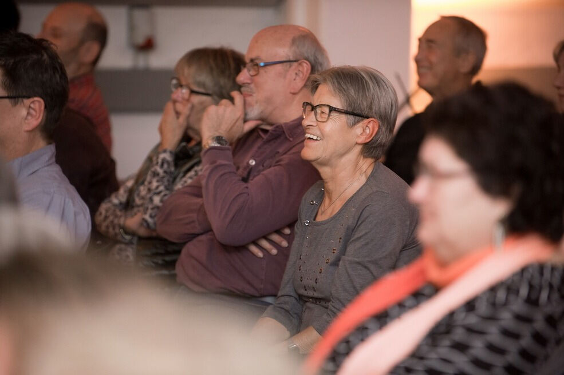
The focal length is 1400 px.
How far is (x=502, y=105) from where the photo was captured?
2.48 metres

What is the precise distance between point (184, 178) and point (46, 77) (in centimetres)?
146

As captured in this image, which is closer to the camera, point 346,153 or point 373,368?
point 373,368

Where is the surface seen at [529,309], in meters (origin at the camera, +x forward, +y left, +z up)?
(2.43, -0.43, -0.21)

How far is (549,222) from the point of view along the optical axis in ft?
8.21

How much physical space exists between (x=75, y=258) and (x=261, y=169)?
11.8ft

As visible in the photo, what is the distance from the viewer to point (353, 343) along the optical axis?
2.96 meters

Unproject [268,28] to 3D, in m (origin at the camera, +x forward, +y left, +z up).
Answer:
(5.68, 0.05, 0.65)

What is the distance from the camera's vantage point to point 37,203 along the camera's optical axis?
14.1ft

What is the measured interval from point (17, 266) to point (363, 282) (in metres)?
2.37

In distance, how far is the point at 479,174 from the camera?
2.44 metres

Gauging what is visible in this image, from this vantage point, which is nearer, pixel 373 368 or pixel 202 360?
pixel 202 360

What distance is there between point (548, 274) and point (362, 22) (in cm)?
585

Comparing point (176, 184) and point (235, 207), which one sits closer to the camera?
point (235, 207)

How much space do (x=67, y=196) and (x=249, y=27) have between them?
6.08 metres

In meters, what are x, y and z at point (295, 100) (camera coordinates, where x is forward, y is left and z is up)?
(5.51, -0.05, 0.34)

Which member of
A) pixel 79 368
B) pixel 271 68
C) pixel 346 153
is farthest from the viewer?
pixel 271 68

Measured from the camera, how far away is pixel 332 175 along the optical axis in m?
4.47

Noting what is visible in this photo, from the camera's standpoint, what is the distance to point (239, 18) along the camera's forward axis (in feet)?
33.9

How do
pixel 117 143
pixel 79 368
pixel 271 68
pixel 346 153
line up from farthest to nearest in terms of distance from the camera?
1. pixel 117 143
2. pixel 271 68
3. pixel 346 153
4. pixel 79 368

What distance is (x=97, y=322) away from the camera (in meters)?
1.62

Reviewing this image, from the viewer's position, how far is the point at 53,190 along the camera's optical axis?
14.4 ft

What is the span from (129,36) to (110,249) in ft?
12.6
